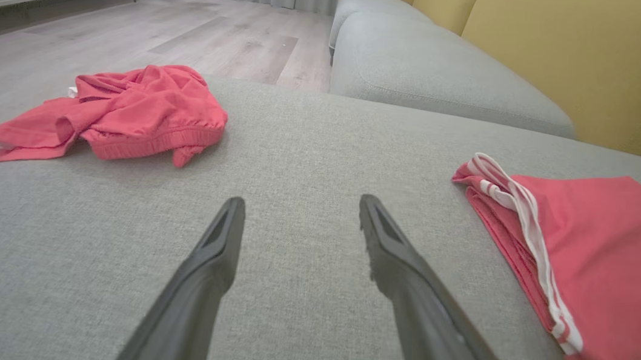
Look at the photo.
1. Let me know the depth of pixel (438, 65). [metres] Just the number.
0.794
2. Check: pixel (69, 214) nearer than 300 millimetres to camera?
yes
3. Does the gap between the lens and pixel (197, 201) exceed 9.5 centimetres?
yes
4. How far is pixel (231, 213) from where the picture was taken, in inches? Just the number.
3.6
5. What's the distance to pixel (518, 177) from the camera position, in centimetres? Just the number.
28.4
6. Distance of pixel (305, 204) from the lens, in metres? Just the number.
0.250
